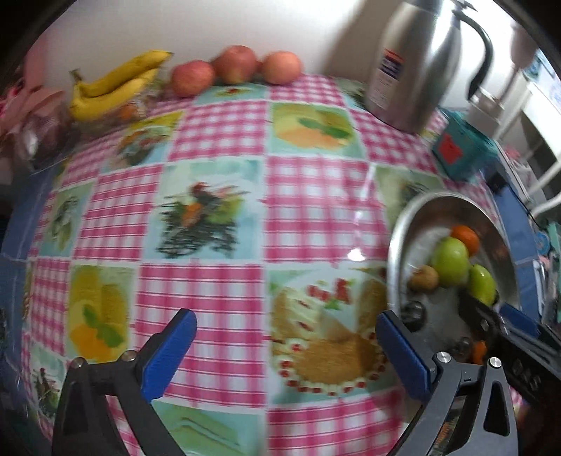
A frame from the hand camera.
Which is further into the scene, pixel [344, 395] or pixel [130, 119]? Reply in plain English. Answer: Pixel [130, 119].
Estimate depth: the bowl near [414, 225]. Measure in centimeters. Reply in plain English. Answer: About 18.6 cm.
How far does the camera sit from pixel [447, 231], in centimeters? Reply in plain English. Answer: Approximately 20.6 cm.
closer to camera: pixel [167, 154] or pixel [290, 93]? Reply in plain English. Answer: The closer one is pixel [167, 154].
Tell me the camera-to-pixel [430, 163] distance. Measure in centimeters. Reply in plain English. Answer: Looks like 25.0 cm.
